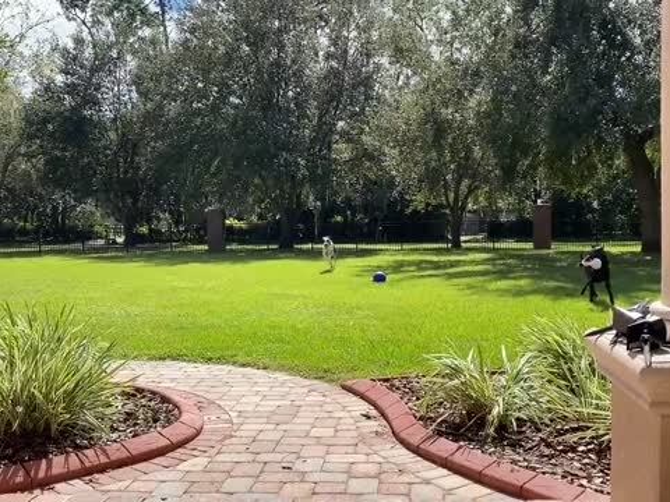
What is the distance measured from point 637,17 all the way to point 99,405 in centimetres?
1802

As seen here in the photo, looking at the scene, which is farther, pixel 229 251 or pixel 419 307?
pixel 229 251

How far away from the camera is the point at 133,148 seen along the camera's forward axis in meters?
36.0

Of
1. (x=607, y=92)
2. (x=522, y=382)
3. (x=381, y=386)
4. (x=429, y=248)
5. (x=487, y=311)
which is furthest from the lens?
(x=429, y=248)

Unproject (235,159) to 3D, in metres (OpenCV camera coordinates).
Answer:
(-3.68, -3.37, 27.85)

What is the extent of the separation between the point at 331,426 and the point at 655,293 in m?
8.55

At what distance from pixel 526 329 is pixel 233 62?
25.5 metres

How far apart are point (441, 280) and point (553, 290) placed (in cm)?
287

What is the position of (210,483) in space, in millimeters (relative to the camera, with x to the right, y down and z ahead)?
(-616, 1146, 3728)

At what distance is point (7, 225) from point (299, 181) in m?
23.9

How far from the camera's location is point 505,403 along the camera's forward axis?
4.28 metres

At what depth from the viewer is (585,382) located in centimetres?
449

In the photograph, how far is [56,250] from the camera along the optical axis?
3376 centimetres

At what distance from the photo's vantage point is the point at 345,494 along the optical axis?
11.6 feet

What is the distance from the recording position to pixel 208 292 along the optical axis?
13192 millimetres

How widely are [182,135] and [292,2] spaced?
668 cm

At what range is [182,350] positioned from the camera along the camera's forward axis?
7471 mm

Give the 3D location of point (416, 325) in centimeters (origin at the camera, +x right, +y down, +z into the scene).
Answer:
(95, 87, 870)

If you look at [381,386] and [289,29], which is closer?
[381,386]

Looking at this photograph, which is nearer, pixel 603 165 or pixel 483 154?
pixel 603 165

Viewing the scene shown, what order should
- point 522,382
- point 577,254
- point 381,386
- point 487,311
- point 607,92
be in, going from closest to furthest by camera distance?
point 522,382 → point 381,386 → point 487,311 → point 607,92 → point 577,254

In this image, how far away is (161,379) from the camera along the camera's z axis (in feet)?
20.3

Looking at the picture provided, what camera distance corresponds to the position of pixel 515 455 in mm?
3913
